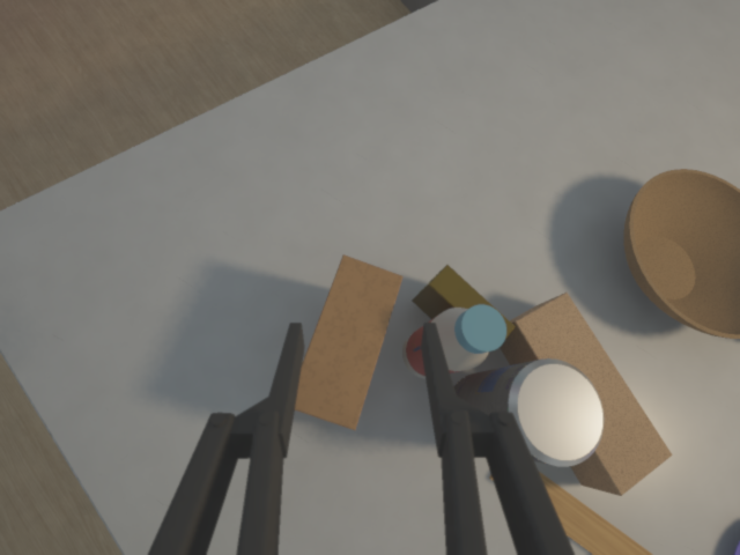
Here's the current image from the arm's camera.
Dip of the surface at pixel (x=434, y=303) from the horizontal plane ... 90°
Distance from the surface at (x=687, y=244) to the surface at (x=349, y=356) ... 42.6cm
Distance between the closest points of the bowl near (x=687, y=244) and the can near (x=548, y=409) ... 15.1cm
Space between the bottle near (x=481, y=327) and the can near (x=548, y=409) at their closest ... 1.5cm
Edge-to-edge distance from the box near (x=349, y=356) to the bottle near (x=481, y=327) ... 3.2cm
